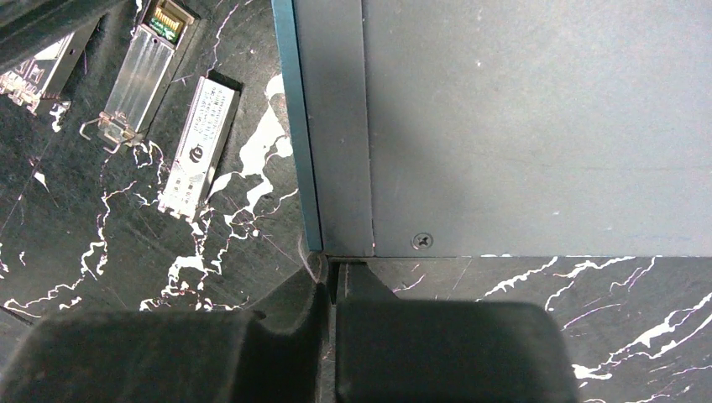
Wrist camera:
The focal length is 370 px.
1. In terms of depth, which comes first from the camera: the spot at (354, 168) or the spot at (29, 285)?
spot at (354, 168)
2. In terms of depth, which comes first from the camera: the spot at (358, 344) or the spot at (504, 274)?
spot at (358, 344)
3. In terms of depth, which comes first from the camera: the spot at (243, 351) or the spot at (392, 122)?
spot at (243, 351)
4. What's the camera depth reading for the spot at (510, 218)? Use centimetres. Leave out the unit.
10.0
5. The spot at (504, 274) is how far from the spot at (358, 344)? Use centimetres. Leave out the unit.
14.9
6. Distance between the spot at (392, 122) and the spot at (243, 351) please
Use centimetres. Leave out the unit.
6.9
